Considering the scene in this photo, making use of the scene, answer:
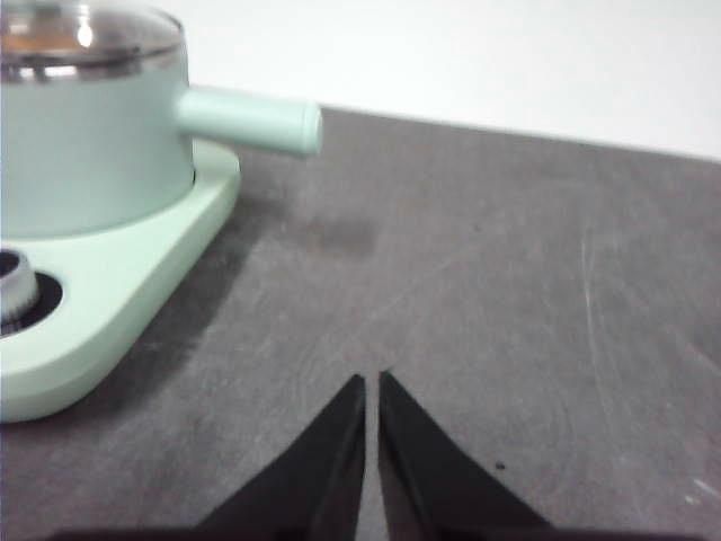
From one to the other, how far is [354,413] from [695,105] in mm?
732

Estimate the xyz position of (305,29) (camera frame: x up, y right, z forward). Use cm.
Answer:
(30.7, -8.2, 65.5)

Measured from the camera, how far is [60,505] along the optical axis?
21.1cm

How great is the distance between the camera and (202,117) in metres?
0.291

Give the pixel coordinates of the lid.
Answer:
[85,34]

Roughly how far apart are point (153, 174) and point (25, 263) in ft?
0.292

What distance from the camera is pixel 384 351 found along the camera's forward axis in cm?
31.0

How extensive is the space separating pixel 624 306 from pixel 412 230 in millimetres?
174

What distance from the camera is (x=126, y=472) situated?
0.227m

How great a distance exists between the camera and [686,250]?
461mm

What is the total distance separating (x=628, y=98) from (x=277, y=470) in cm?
71.8

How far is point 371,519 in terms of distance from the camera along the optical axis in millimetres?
222

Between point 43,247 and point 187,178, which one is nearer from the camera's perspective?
point 43,247

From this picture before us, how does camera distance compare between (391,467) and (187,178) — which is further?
(187,178)

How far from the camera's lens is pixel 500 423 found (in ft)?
0.896

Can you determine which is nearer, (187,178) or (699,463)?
(699,463)

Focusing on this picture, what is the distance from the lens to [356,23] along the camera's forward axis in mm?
645

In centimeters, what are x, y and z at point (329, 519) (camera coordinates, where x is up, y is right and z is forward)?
(-3.7, -0.6, 7.5)
